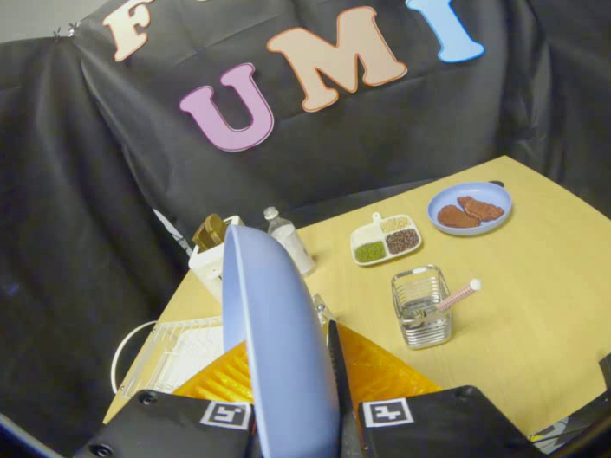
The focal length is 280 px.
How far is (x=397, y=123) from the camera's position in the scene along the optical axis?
2.680 ft

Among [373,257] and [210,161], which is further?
[210,161]

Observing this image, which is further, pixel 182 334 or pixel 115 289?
pixel 115 289

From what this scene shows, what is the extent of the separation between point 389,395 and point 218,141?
40.09 inches

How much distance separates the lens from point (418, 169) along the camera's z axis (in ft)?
2.916

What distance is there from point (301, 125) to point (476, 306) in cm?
78.2

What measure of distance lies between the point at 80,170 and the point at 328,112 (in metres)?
0.919

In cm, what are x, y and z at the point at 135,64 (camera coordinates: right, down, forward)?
(-67.1, -72.2, 77.0)

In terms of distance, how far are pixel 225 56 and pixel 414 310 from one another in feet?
3.207

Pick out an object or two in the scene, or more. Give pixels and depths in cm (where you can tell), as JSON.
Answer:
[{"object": "white wire dish rack", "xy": [165, 354]}, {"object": "orange mat", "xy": [380, 374], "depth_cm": 9.3}, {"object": "pink handle", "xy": [454, 298], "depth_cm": 28.4}, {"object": "light blue plate", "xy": [277, 345], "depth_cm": 8.4}, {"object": "small bottle", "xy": [287, 236], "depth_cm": 60.8}, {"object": "small clear mesh basket", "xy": [422, 307]}]

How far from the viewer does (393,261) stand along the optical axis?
0.573 m

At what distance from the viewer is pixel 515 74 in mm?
581

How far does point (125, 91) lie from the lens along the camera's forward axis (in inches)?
32.73

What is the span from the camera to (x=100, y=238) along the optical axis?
808 mm

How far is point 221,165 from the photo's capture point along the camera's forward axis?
3.254 ft

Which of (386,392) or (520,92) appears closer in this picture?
(386,392)

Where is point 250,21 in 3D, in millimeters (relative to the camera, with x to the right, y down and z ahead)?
(-185, -771, 667)

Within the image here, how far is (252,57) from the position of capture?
0.749 metres
